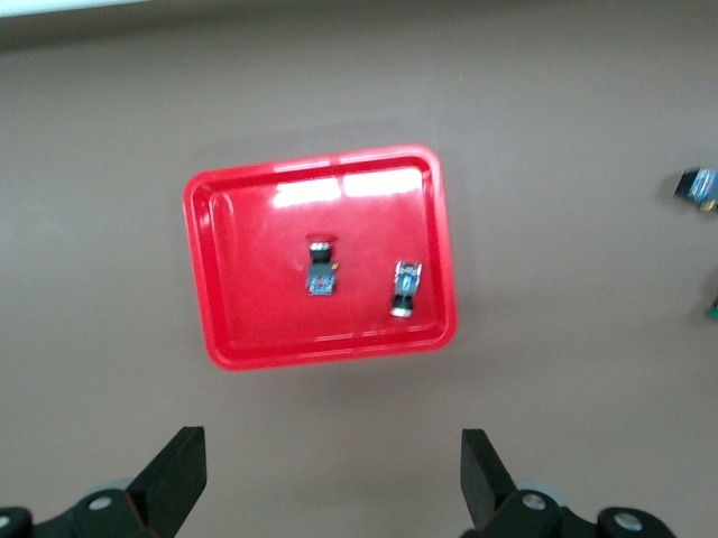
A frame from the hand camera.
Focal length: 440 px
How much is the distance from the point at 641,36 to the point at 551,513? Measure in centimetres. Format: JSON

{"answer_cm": 64.6}

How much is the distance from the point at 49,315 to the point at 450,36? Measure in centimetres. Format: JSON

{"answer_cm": 66.4}

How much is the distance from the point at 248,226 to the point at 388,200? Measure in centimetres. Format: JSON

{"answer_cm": 19.1}

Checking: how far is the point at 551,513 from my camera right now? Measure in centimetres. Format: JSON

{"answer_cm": 10.0}

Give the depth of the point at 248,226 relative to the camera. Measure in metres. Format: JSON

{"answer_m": 0.584}

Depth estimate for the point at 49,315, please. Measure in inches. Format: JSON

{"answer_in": 23.9}

